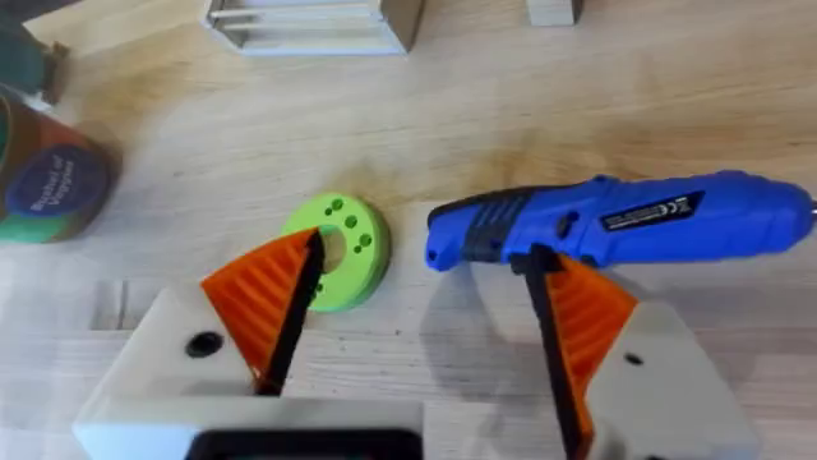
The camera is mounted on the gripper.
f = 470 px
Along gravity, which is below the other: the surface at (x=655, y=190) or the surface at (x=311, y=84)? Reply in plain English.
It's the surface at (x=311, y=84).
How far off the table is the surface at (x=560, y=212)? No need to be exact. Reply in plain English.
Its height is 40 millimetres.
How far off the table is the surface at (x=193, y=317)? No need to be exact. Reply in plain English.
It's 213 millimetres up.
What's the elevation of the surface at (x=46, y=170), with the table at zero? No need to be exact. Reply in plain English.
It's 65 millimetres up.
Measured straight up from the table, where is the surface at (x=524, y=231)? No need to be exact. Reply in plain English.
Its height is 37 millimetres.
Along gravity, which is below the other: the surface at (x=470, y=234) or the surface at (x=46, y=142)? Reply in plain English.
It's the surface at (x=470, y=234).
